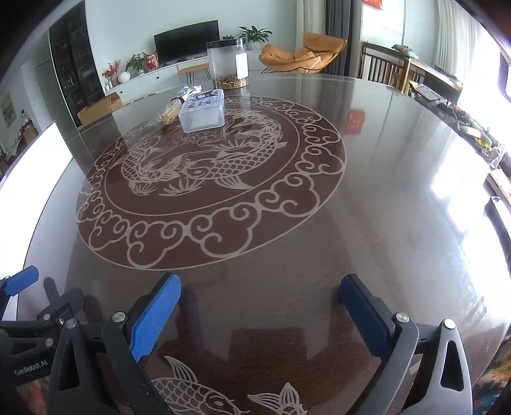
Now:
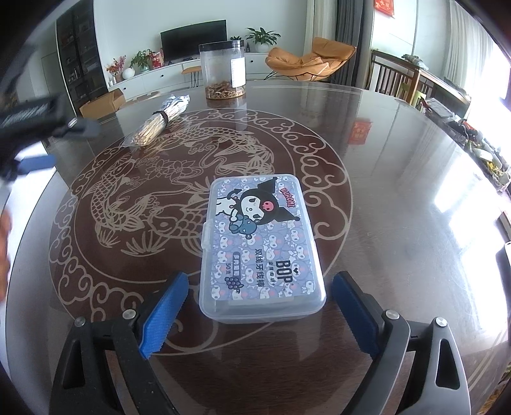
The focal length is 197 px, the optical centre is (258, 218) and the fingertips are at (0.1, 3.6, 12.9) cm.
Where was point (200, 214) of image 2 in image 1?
[228, 163]
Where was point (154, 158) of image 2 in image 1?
[178, 132]
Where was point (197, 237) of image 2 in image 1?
[228, 176]
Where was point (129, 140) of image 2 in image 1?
[152, 122]
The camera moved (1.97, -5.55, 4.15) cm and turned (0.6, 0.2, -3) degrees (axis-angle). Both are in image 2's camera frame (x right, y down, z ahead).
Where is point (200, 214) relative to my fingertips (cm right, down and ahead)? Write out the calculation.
Match in image 1: (228, 163)
Lens distortion: small
Corrected for the turn = (228, 163) rotated by (-0.6, -0.2, 3) degrees = (230, 164)
Parallax in y = 164 - 214 = -50 px
Pixels from centre = 164 - 218 = -54 px
Depth = (focal length * move down - pixels from centre * move ahead) / parallax = (197 * (-5.55) - (-54) * 4.15) / (-50) = (-1093.35 - (-224.1)) / (-50) = -869.25 / (-50) = 17.4 cm
Right of the camera = (x - centre x) * depth / focal length = (200 - 258) * 17.4 / 197 = -5.1 cm
Down from the camera = (y - centre y) * depth / focal length = (214 - 218) * 17.4 / 197 = -0.4 cm
Offset = (right, down, depth) - fingertips = (-5.1, -0.4, 17.4) - (0.1, 3.6, 12.9) = (-5.2, -4.0, 4.5) cm
Between the fingers? no
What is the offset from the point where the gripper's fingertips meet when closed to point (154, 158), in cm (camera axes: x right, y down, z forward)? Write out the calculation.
Match in image 1: (178, 132)
Lens distortion: too large to triangulate
Estimated depth: about 22.0 cm
Right of the camera: about -13.3 cm
Down from the camera: about -7.8 cm
Offset = (right, down, depth) - fingertips = (-13.3, -7.8, 22.0) - (0.1, 3.6, 12.9) = (-13.4, -11.4, 9.1) cm
Between the fingers? no
